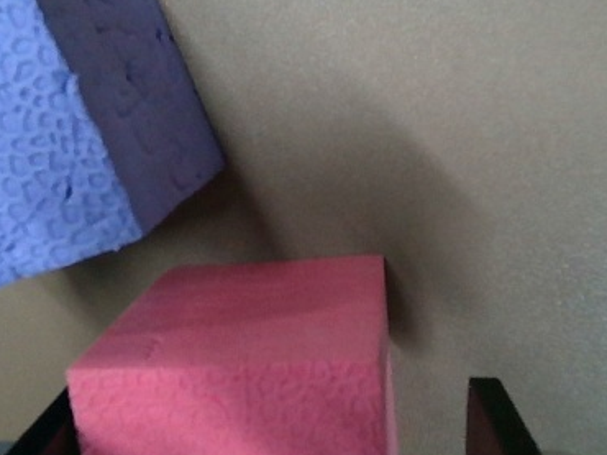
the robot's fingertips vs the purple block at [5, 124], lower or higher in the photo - Lower.
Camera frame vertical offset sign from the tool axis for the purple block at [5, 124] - Up.
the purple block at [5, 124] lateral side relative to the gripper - Left.
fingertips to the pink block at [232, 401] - 5 centimeters.
